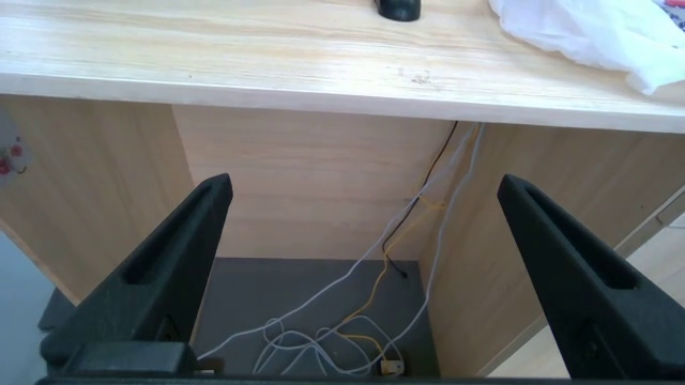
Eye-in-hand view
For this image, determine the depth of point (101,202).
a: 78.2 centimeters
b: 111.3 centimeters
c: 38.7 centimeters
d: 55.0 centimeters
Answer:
d
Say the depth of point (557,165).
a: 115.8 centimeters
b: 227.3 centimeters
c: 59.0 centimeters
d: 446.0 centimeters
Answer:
c
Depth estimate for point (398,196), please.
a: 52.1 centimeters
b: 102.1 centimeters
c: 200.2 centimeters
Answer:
b
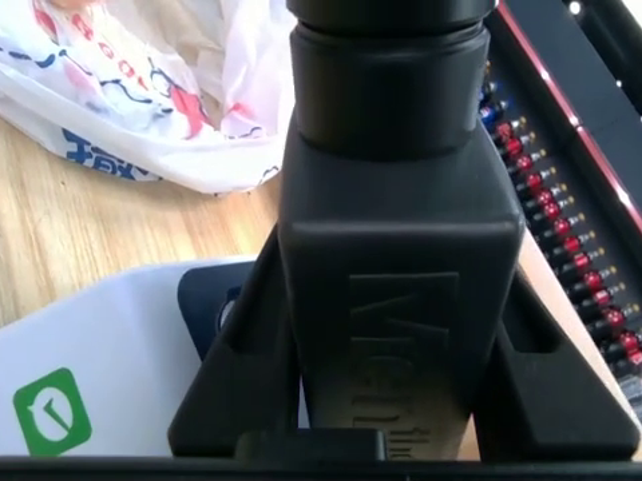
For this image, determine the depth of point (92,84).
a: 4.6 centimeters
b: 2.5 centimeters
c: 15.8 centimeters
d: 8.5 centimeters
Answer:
c
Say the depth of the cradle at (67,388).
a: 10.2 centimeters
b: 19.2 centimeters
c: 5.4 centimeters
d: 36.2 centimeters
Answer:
a
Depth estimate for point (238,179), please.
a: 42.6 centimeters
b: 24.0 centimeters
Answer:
b
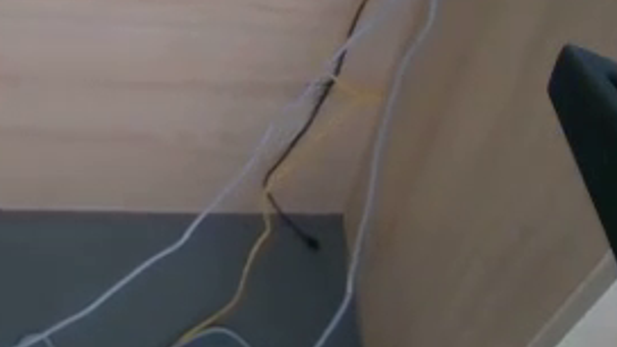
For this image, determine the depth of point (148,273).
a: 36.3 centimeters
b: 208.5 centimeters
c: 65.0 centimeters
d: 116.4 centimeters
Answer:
d
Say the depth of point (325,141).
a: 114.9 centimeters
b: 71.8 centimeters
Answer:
a
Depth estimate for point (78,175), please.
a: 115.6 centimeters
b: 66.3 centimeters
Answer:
a
